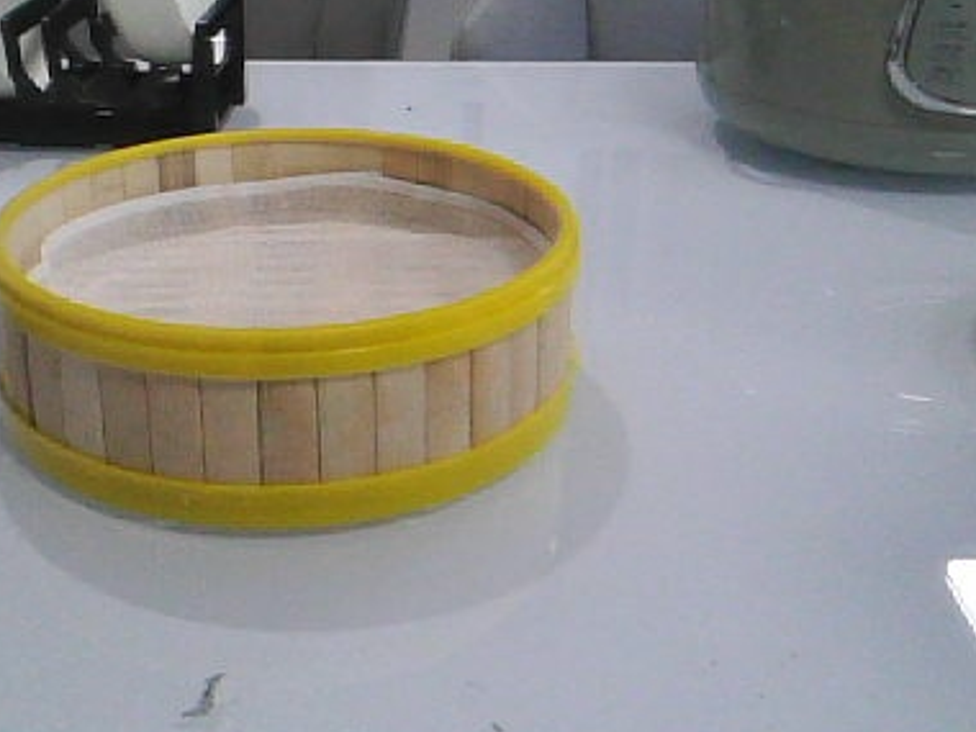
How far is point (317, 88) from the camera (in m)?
0.914
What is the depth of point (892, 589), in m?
0.378
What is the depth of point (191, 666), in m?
0.350
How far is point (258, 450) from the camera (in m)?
0.390
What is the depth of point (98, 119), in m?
0.756
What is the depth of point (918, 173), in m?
0.678
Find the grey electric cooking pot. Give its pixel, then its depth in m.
(941, 55), 0.636 m
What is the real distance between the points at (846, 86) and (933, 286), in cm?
13.7
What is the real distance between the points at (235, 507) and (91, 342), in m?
0.068
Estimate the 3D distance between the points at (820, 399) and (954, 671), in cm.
15.8
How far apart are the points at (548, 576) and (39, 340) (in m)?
0.178
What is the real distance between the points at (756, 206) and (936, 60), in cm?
11.4
